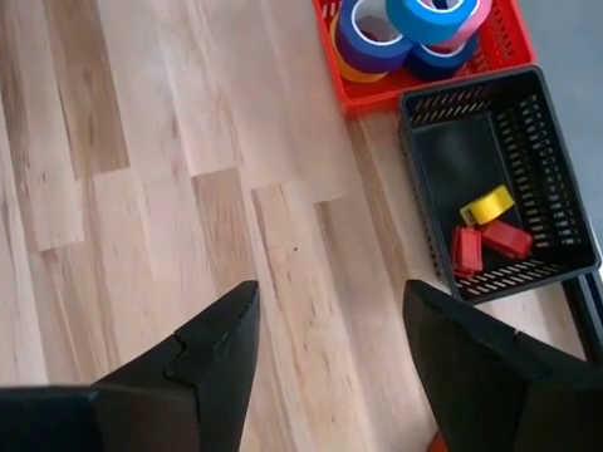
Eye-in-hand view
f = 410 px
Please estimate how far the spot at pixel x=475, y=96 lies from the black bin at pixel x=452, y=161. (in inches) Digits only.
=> 2.1
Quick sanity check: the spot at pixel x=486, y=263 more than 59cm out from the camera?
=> No.
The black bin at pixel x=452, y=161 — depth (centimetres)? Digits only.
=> 33.7
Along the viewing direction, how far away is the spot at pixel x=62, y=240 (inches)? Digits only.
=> 12.1
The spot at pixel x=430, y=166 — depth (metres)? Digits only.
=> 0.335
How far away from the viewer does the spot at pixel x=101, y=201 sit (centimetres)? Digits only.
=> 31.5
